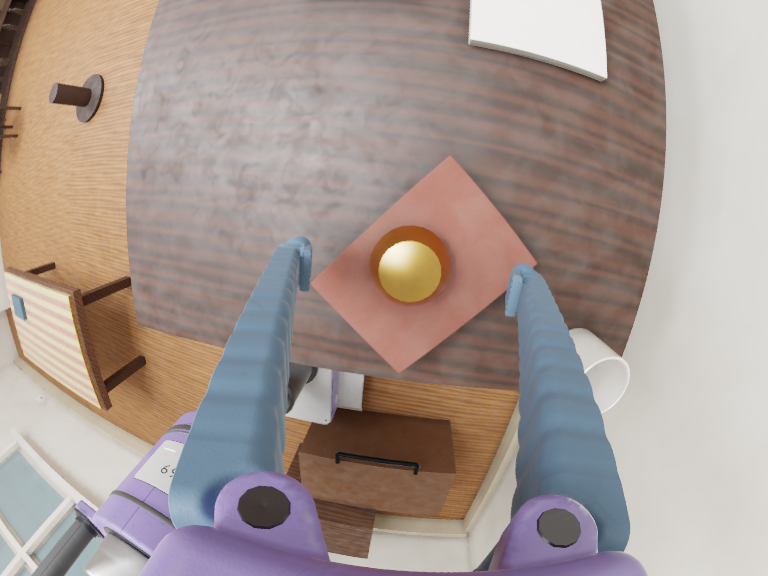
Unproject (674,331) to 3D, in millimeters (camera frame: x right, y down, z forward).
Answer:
(667, 100, 500)

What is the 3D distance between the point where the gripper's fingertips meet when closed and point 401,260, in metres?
0.02

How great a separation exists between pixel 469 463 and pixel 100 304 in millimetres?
2400

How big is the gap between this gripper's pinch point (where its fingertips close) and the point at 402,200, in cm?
8.6

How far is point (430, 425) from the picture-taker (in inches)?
52.25

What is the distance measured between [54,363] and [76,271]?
2.144 ft

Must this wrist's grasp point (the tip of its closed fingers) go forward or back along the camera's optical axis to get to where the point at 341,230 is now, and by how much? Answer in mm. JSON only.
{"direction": "forward", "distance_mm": 82}

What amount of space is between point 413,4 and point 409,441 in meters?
1.38

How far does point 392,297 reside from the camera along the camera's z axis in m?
0.33

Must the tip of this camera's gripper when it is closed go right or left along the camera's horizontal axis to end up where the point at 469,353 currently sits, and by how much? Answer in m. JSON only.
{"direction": "right", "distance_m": 0.092}

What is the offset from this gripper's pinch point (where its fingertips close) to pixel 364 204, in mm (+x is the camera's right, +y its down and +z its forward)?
(-49, -86, 70)

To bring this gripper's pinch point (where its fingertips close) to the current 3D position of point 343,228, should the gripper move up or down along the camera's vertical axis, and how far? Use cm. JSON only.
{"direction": "up", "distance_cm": 5.8}

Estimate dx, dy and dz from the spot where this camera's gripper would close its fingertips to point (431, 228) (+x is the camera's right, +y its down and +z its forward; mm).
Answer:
(26, -50, 37)

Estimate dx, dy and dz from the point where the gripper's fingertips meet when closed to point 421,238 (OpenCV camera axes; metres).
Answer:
(0.012, -0.035, 0.013)

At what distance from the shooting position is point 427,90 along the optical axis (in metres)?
0.32

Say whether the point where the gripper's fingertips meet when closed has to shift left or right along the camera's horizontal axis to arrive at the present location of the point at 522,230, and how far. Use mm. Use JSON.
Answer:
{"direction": "right", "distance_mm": 146}

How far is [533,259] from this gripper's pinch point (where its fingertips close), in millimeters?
152

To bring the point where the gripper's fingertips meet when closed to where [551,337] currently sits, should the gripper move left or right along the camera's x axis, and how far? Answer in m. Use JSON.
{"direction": "right", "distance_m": 0.054}

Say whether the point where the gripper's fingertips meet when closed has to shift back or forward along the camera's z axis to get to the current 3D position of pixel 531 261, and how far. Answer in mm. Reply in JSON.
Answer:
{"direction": "forward", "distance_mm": 35}

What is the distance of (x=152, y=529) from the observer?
28.0 centimetres
